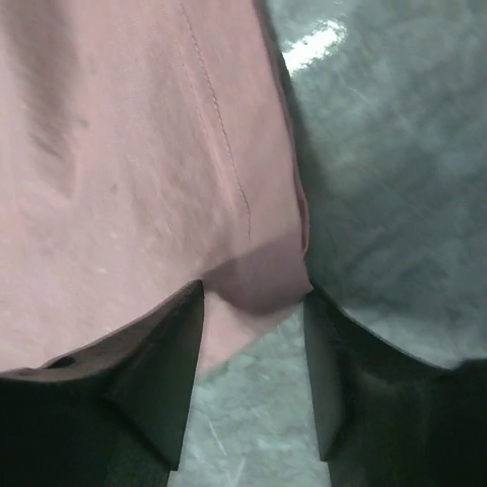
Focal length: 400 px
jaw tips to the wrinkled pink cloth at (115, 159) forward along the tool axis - 0.035 metres
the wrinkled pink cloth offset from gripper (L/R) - left 0.051 metres
